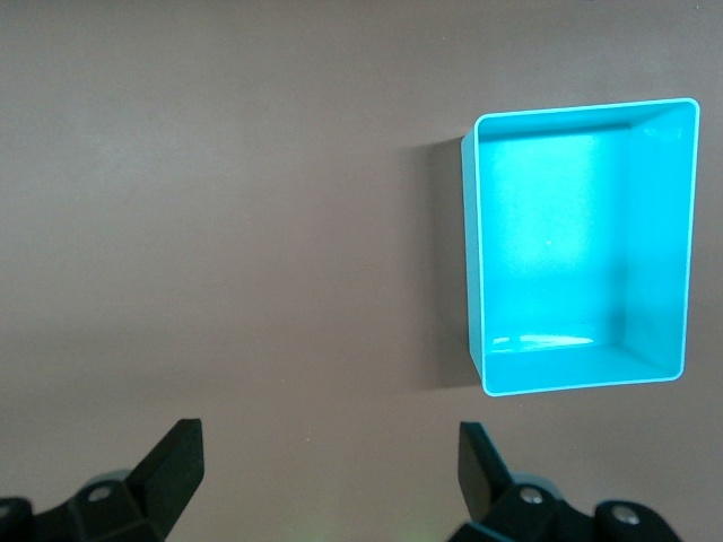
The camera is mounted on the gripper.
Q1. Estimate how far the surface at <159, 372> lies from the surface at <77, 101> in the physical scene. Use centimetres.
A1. about 37.2 cm

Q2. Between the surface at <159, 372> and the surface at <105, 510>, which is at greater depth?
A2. the surface at <159, 372>

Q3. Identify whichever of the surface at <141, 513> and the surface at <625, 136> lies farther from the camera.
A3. the surface at <625, 136>

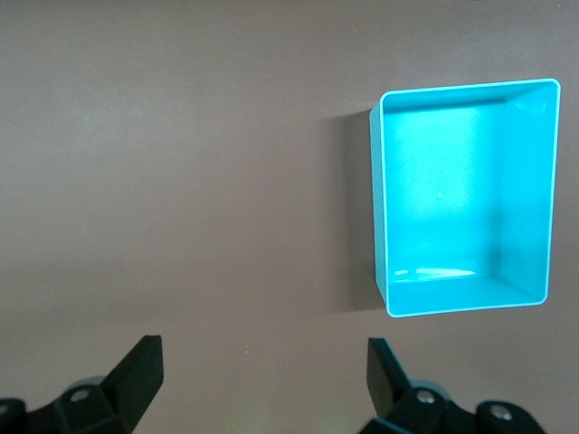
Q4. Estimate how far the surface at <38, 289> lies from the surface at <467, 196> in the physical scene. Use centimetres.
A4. about 76.2 cm

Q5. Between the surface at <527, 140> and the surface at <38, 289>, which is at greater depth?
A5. the surface at <38, 289>

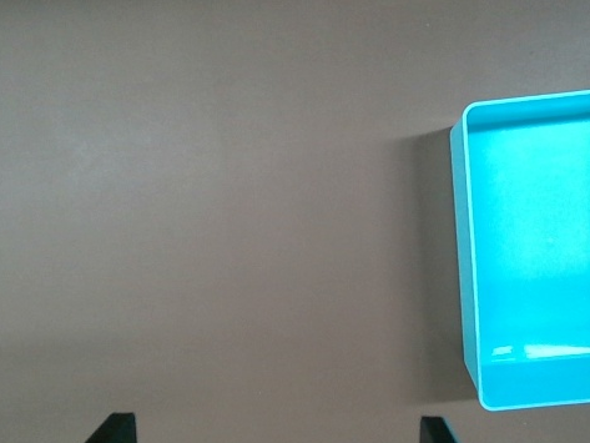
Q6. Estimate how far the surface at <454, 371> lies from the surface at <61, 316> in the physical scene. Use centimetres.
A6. about 51.8 cm

